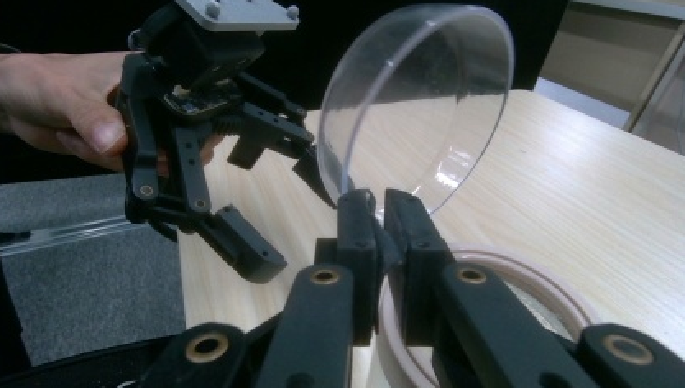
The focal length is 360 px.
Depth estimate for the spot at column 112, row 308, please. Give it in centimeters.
94.2
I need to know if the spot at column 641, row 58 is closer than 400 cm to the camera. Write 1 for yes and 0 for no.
1
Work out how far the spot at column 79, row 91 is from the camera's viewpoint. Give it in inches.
7.1
